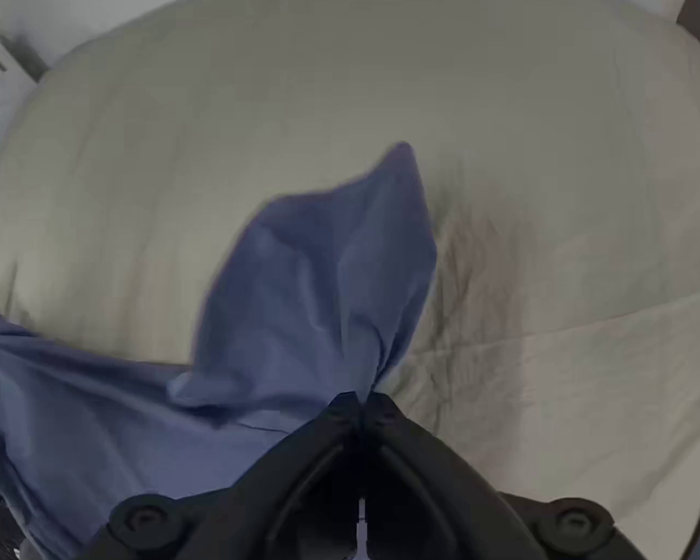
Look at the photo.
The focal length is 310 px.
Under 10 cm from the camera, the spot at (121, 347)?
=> No.
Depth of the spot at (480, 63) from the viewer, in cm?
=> 23.8 cm.
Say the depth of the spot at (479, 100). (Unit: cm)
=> 22.2 cm.
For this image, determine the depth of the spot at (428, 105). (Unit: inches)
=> 8.9 in.
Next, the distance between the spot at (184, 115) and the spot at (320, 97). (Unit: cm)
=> 15.5 cm.
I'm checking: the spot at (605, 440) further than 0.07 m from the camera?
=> Yes.
